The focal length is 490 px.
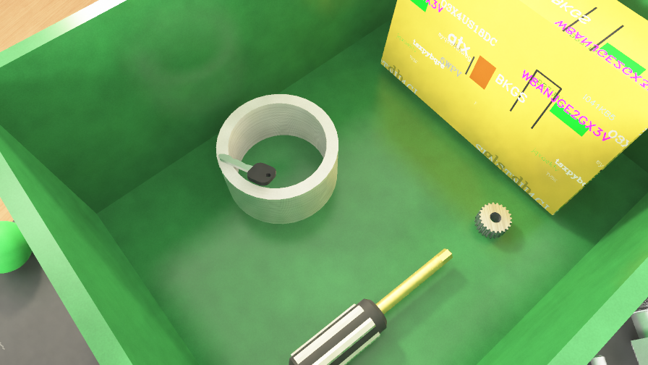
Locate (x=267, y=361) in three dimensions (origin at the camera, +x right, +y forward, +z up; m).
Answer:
(-0.041, 0.350, -0.129)

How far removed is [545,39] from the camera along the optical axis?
0.315 metres

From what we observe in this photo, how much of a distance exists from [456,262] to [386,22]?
9.99 inches

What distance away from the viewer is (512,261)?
38.2 centimetres

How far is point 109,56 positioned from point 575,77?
293 millimetres

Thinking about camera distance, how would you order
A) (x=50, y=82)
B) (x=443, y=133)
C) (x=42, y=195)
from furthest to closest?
(x=443, y=133) > (x=50, y=82) > (x=42, y=195)

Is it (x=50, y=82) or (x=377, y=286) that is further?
(x=377, y=286)

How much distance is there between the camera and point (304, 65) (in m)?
0.451

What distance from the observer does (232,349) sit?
1.161 feet

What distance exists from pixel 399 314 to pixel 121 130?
24.5cm

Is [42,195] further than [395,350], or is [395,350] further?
[395,350]

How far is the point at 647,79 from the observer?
288mm

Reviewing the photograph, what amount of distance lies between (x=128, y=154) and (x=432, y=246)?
0.814 ft

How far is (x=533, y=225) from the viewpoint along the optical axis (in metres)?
0.396

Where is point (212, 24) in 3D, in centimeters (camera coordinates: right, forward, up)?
(-7.7, 33.8, 10.9)

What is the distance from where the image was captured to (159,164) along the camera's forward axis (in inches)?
16.19

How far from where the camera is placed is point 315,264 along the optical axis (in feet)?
1.253

